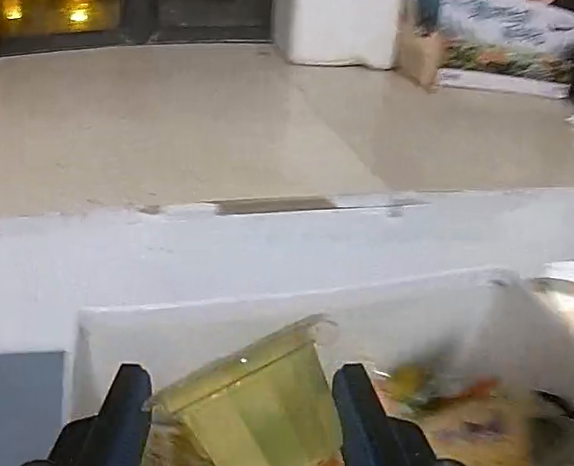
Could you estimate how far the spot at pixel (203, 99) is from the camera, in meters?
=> 0.551 meters.
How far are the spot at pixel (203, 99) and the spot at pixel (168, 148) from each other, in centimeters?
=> 13.7 centimeters.
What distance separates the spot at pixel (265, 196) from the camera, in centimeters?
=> 37.7 centimeters.
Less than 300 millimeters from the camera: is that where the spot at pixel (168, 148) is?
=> Nope.
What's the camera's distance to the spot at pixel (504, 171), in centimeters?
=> 47.3 centimeters.
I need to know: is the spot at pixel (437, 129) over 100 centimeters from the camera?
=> Nope.
